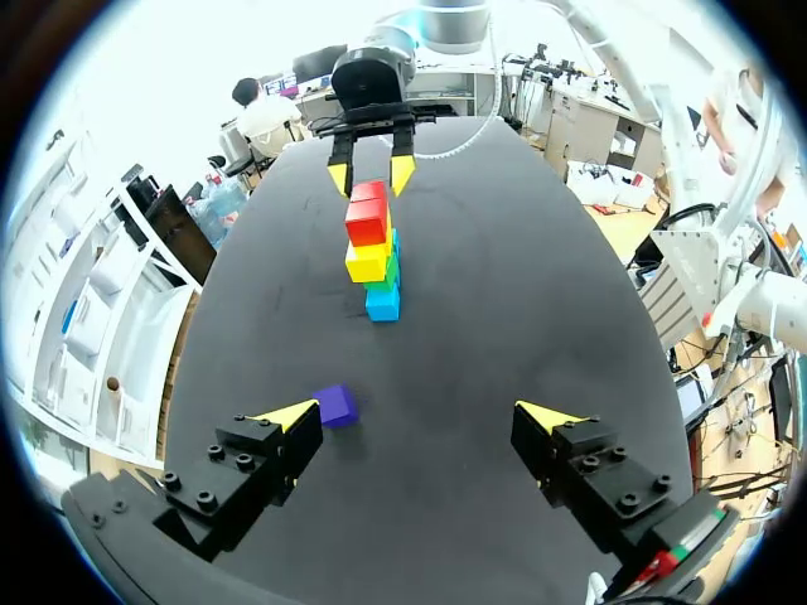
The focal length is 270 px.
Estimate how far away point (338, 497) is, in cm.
19.1
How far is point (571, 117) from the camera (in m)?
1.277
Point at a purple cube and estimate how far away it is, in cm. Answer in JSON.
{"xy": [337, 406], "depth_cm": 21.3}
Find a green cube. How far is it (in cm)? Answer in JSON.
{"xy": [373, 286], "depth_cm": 26.6}
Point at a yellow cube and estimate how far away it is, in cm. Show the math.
Location: (366, 261)
Opposite edges: (346, 263), (386, 262)
Apparent size = √((386 - 346)² + (263 - 262)²) = 40 px
True size ≈ 3.6 cm
Distance = focal length × true size / apparent size = 270 × 3.6 / 40 = 24.3 cm
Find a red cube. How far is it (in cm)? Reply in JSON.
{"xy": [366, 221], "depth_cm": 20.7}
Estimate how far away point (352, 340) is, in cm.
28.1
